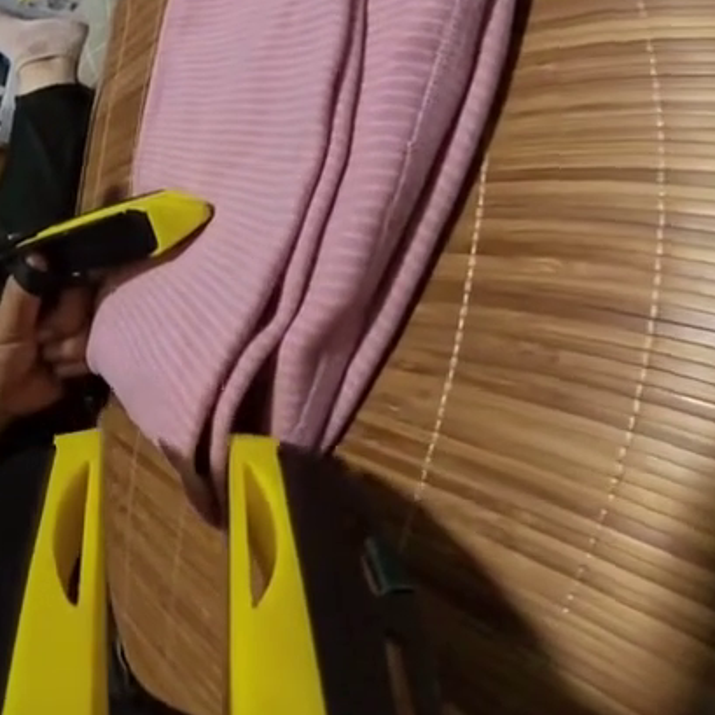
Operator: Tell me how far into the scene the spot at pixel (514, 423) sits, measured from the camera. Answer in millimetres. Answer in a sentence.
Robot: In camera coordinates, the spot at pixel (514, 423) has a depth of 156 mm.
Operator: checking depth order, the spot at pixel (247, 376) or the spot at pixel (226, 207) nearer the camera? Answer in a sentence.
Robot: In the depth comparison of the spot at pixel (247, 376) and the spot at pixel (226, 207), the closer one is the spot at pixel (247, 376).
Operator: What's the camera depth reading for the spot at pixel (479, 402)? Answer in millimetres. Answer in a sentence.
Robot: Seen from the camera, the spot at pixel (479, 402) lies at a depth of 164 mm.
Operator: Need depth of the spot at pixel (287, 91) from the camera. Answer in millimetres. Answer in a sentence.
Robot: Measured from the camera, the spot at pixel (287, 91) is 208 mm away.
